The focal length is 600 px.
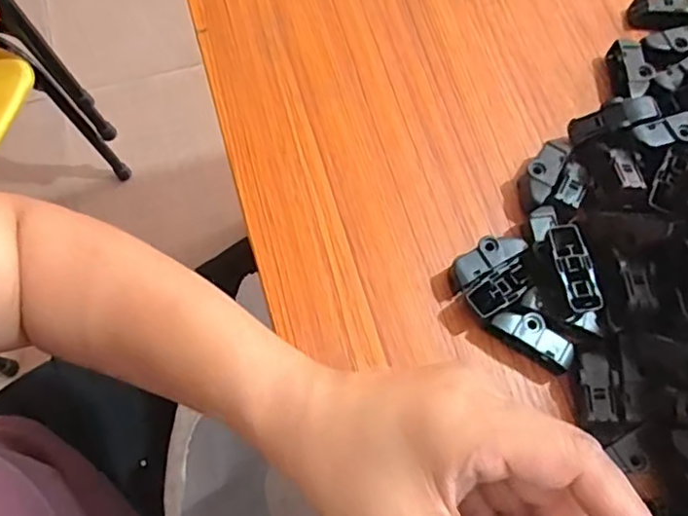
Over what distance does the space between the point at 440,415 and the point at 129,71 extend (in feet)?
3.678

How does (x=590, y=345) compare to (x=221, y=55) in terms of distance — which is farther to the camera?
(x=221, y=55)

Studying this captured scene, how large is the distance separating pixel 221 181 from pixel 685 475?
2.824ft

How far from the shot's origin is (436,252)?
1.149 ft

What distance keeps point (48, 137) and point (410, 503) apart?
1129mm

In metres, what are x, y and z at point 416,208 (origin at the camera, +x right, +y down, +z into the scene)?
(0.043, -0.030, 0.362)

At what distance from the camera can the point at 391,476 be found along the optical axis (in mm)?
191

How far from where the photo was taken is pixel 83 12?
1.229 metres

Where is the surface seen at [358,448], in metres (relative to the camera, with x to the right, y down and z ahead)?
(0.005, 0.062, 0.194)

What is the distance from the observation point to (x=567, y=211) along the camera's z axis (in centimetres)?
34.8

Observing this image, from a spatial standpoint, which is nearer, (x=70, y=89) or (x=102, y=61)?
(x=70, y=89)

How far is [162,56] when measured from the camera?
1143mm

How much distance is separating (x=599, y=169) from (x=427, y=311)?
0.414 ft

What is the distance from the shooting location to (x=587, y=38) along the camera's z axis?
16.49 inches

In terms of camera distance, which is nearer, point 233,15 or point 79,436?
point 233,15

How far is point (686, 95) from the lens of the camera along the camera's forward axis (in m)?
0.362

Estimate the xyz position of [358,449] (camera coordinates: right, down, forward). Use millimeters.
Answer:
(5, 62, 194)

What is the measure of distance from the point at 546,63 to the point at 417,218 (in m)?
0.149

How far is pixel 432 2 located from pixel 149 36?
91.8 cm

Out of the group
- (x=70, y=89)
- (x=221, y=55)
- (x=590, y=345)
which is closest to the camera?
(x=590, y=345)

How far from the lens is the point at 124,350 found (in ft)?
0.843

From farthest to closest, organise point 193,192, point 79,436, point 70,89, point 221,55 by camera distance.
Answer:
point 193,192
point 70,89
point 79,436
point 221,55

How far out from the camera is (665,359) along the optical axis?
12.15 inches
